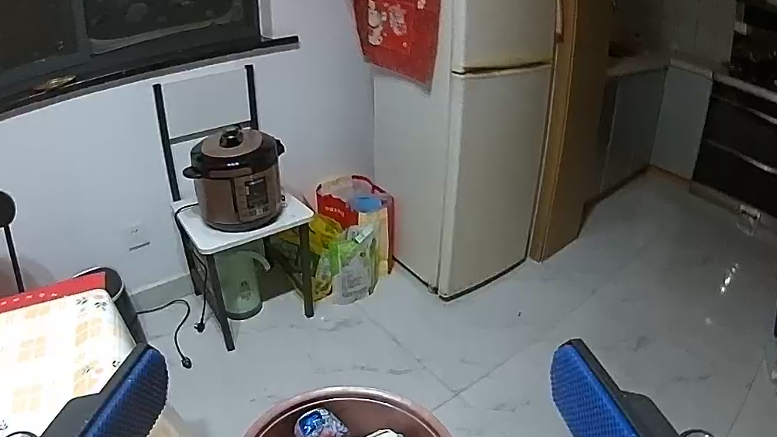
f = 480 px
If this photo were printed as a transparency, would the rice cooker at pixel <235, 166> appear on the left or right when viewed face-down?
right

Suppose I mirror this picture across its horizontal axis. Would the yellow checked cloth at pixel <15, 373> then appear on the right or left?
left

